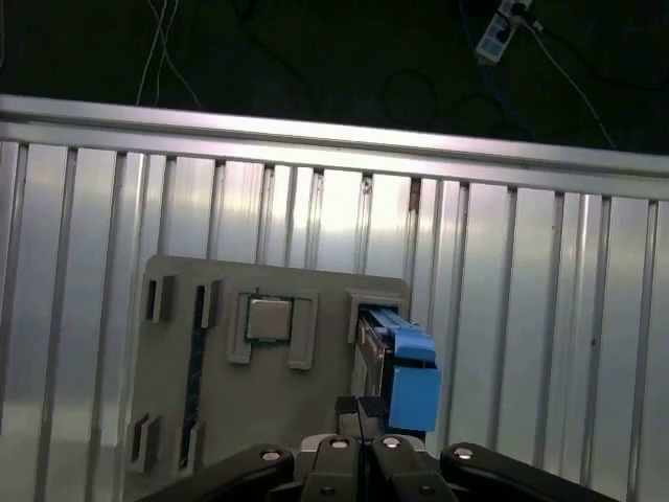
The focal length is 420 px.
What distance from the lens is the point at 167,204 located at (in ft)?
1.11

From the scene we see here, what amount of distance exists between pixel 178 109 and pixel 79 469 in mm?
1061

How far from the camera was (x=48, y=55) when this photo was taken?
3.873ft

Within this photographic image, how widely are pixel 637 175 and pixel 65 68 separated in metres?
1.40

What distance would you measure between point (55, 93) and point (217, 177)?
3.810ft

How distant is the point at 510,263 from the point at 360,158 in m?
0.15

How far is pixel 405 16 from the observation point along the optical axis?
118.1 centimetres

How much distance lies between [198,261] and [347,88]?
0.99 m

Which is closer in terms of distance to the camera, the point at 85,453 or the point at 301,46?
the point at 85,453

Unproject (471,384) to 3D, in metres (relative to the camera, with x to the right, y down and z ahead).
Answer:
(0.114, 0.105, 0.338)

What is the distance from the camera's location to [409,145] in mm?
338

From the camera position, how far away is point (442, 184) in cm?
34.0

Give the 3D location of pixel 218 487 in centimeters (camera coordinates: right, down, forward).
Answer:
(-2.6, 5.3, 9.3)

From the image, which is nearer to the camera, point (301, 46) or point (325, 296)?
point (325, 296)

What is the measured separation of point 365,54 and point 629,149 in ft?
2.71

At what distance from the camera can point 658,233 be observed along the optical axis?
0.34m

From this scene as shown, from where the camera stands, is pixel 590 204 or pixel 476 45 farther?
pixel 476 45

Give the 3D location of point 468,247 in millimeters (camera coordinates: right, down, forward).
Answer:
(112, -7, 340)

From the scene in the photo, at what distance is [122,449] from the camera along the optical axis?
1.085ft

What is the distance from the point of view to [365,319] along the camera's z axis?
0.27 m

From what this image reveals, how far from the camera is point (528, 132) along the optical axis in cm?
119.6
